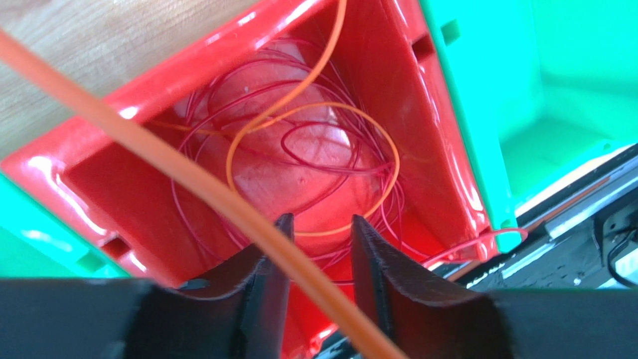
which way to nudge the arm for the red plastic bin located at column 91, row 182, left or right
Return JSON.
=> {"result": "left"}
